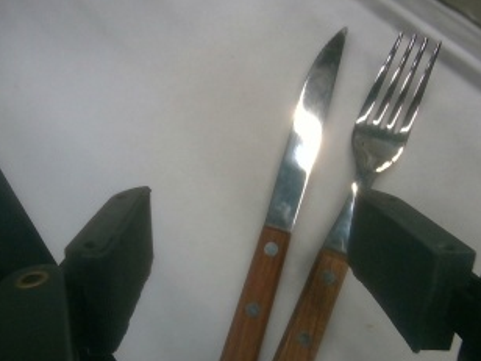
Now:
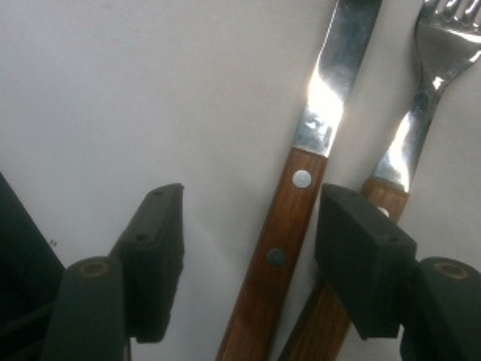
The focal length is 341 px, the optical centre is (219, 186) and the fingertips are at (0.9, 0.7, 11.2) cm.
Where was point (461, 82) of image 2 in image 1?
[388, 173]
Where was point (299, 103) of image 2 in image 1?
[269, 191]
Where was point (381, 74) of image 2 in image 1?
[330, 168]
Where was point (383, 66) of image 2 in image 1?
[331, 162]
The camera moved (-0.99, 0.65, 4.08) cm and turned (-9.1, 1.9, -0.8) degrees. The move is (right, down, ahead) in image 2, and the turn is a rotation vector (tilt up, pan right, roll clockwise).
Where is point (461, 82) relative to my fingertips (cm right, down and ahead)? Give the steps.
In image 1: (388, 173)
Lens distortion: small
With the camera's turn undone = (388, 173) rotated by (9.1, -1.9, 0.8) degrees = (378, 121)
Parallax in x = 378 − 461 = -83 px
Pixels from centre = 378 − 219 = 159 px
Depth = (focal length × move right − pixels from centre × move ahead) / parallax = (341 × (-0.99) − 159 × 4.08) / (-83) = (-337.59 − 648.72) / (-83) = -986.31 / (-83) = 11.9 cm
Right of the camera = (x − centre x) × depth / focal length = (461 − 219) × 11.9 / 341 = 8.4 cm
Down from the camera = (y − centre y) × depth / focal length = (82 − 186) × 11.9 / 341 = -3.6 cm
From the fingertips = (right, down, depth) − fingertips = (8.4, -3.6, 11.9) − (0.9, 0.7, 11.2) = (7.5, -4.3, 0.7) cm
Between the fingers? no
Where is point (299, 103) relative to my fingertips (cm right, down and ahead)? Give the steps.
In image 1: (269, 191)
Lens distortion: small
With the camera's turn undone = (269, 191) rotated by (9.1, -1.9, 0.8) degrees = (258, 137)
Parallax in x = 258 − 299 = -41 px
Pixels from centre = 258 − 219 = 39 px
Depth = (focal length × move right − pixels from centre × move ahead) / parallax = (341 × (-0.99) − 39 × 4.08) / (-41) = (-337.59 − 159.12) / (-41) = -496.71 / (-41) = 12.1 cm
Right of the camera = (x − centre x) × depth / focal length = (299 − 219) × 12.1 / 341 = 2.8 cm
Down from the camera = (y − centre y) × depth / focal length = (103 − 186) × 12.1 / 341 = -2.9 cm
From the fingertips = (right, down, depth) − fingertips = (2.8, -2.9, 12.1) − (0.9, 0.7, 11.2) = (1.9, -3.6, 0.9) cm
Between the fingers? no
